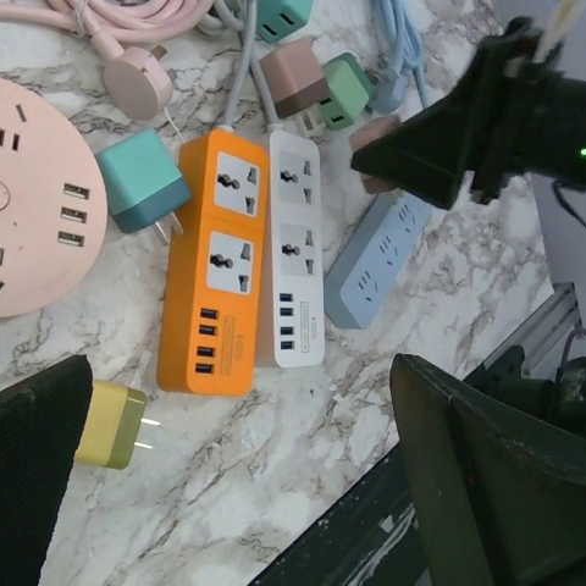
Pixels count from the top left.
Poking the yellow plug located at (111, 423) so it moves away from the image's vertical centre line: right or left side?
right
Working left-to-right across the frame, which of the orange strip located at (214, 261) and the yellow plug located at (111, 423) gets handled last, the yellow plug located at (111, 423) or the orange strip located at (214, 261)?
the orange strip
If the photo is trimmed a little at a time from the top, which of the white strip located at (293, 244) or the yellow plug located at (111, 423) gets cut off first?
the white strip
Which of the white strip located at (293, 244) or the teal plug located at (142, 180) does not have the other one to its right, from the camera's view?
the white strip
If the items were numbered upward starting from the bottom of the picture, which of the orange strip located at (214, 261) or the yellow plug located at (111, 423) gets the smaller number?
the yellow plug
Turning the picture a quarter turn clockwise, is the white strip located at (293, 244) then above or below the teal plug located at (142, 180)?
below
